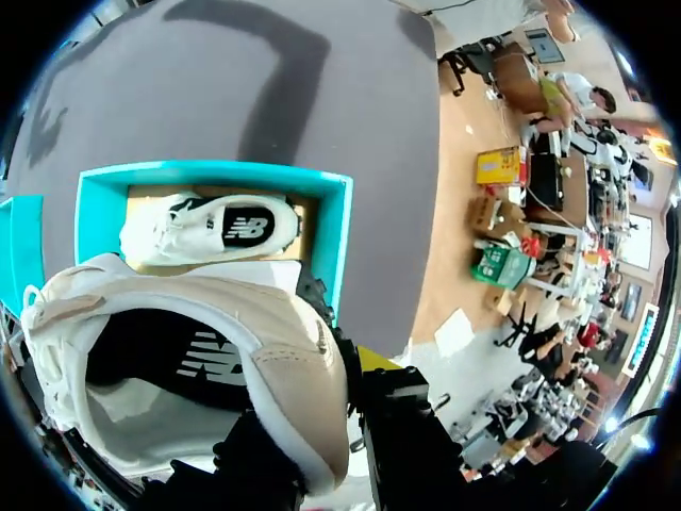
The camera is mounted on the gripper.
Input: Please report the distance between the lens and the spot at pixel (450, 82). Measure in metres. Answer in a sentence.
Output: Measured from the camera, the spot at pixel (450, 82) is 1.178 metres away.
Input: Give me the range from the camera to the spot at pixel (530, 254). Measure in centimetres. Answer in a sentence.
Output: From the lens, the spot at pixel (530, 254) is about 131.5 centimetres away.
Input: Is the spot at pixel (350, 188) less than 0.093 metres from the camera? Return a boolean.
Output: false
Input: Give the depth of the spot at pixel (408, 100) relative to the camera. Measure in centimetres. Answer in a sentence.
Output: From the lens, the spot at pixel (408, 100) is about 36.7 centimetres away.
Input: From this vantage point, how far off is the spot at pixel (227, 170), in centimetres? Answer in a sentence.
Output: Relative to the camera, the spot at pixel (227, 170) sits at a depth of 20.4 centimetres.
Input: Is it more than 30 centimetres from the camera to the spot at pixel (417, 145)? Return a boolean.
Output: true
